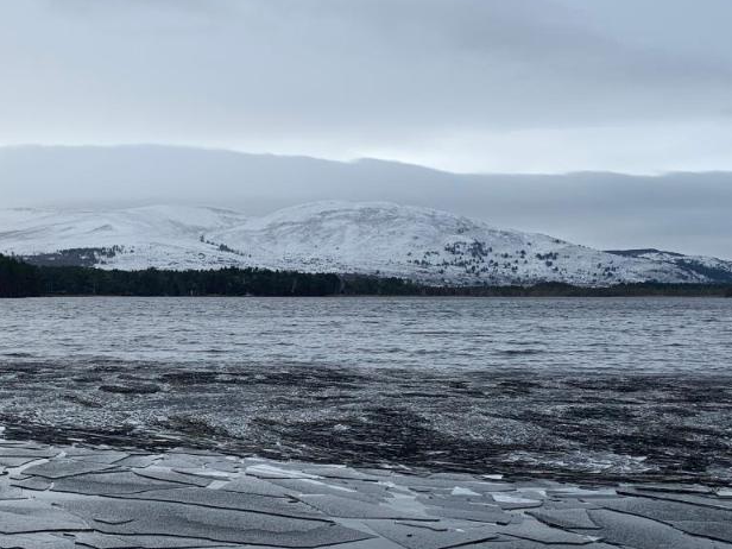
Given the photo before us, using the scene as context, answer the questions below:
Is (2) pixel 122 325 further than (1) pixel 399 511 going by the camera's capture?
Yes

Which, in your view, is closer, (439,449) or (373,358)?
(439,449)

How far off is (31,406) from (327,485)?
28.3 ft

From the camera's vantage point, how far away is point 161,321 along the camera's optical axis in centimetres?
6745

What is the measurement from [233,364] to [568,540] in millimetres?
21057

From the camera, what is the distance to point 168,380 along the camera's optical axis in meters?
22.7

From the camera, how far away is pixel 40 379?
886 inches

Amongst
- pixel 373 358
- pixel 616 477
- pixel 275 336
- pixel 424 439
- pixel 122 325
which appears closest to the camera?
pixel 616 477

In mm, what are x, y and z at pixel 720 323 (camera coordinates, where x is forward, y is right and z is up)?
(72597, 25083, -3732)

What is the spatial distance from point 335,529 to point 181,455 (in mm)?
4220

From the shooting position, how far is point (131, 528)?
27.0ft

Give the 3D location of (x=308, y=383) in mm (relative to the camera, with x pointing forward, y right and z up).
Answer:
(22795, -1386, -2609)

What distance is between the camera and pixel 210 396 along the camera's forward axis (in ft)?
63.6

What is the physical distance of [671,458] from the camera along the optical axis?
13.1 metres

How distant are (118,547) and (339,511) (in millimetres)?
2451

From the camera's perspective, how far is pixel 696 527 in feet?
29.8

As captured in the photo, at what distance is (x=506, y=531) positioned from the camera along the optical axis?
8695 millimetres

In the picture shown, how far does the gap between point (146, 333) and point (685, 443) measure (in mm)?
37908

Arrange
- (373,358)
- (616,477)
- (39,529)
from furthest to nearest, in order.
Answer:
(373,358)
(616,477)
(39,529)

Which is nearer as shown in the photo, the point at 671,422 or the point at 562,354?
the point at 671,422

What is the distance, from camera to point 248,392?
20.3m

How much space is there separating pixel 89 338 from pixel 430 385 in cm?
2521

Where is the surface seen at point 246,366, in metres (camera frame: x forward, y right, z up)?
(27.84, -3.51, -2.71)
